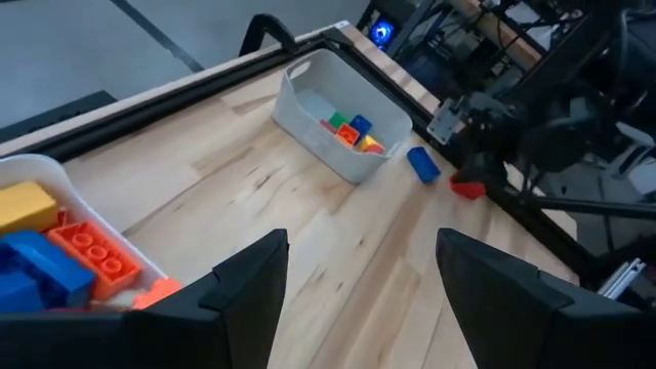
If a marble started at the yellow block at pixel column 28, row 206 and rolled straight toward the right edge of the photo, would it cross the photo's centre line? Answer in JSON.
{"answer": "yes"}
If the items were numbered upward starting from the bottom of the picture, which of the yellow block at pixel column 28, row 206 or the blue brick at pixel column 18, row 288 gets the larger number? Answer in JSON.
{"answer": "the yellow block"}
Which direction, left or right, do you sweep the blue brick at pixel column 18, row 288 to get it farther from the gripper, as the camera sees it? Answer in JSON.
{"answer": "left"}
